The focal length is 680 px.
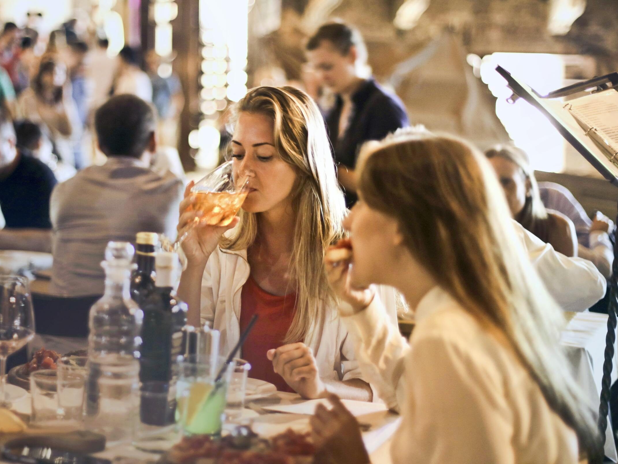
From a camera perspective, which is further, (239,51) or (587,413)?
(239,51)

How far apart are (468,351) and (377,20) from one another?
27.8ft

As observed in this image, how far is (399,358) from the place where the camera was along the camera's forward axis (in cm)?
135

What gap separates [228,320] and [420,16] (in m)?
7.57

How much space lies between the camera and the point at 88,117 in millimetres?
8024

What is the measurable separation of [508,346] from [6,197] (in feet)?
11.3

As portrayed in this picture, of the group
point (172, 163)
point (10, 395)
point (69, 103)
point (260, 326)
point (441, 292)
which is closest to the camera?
point (441, 292)

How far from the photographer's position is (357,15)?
8.90 meters

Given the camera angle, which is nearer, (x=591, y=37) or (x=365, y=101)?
(x=365, y=101)

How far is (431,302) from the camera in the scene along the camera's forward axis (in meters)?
1.03

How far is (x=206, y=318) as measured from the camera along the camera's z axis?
1.95 meters

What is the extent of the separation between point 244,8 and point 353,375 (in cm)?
851

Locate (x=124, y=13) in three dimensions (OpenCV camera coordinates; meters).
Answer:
(-2.67, -3.15, 9.87)

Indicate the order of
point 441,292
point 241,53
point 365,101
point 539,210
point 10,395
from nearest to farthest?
1. point 441,292
2. point 10,395
3. point 539,210
4. point 365,101
5. point 241,53

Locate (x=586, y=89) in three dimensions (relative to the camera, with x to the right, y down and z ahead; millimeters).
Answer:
(810, -416, 2010)

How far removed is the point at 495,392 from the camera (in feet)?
2.97

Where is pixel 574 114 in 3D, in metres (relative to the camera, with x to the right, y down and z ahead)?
(0.80, -0.35, 2.08)

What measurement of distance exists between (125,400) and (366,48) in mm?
8248

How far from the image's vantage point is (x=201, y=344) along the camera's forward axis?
122 cm

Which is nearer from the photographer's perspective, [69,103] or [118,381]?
[118,381]

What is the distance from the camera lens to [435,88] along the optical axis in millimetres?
8426

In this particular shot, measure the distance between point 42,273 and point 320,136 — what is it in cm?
194

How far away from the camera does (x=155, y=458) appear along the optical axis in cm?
103
